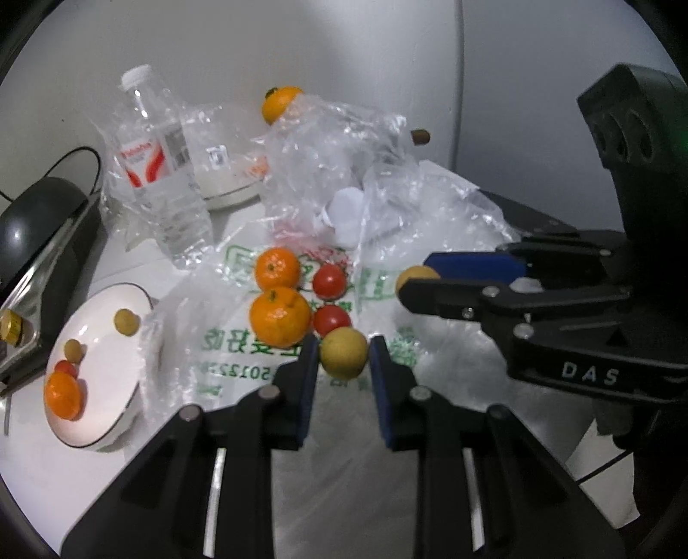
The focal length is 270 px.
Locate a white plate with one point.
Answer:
(101,366)

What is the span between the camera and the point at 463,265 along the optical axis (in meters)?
0.136

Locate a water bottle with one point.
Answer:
(161, 172)

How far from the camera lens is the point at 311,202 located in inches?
9.28

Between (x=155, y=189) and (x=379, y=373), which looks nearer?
(x=379, y=373)

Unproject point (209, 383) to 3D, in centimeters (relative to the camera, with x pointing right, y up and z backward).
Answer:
(-9.9, -7.9, -16.8)

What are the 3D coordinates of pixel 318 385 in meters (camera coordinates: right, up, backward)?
(-0.015, -0.073, -0.167)

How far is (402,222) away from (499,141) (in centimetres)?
37.9

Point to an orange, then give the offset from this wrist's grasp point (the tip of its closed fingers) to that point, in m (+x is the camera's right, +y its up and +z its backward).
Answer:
(280, 103), offset (-0.114, 0.357, -0.271)

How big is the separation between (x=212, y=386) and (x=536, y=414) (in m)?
0.234

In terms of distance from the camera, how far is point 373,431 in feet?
0.461

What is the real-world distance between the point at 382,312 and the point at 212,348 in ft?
0.463

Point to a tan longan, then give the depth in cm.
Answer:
[344, 353], 11.3 cm

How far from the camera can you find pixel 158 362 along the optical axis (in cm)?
13.6

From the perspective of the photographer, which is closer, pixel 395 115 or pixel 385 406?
pixel 385 406

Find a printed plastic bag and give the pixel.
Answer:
(241, 344)

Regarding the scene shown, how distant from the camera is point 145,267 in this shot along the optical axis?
275 mm

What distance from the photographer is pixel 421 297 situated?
0.123 metres

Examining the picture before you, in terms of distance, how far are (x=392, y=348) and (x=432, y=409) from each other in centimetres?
11.6

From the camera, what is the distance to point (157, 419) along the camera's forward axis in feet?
0.380

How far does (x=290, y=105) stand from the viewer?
0.219m

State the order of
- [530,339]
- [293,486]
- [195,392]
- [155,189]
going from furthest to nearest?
[155,189]
[195,392]
[293,486]
[530,339]
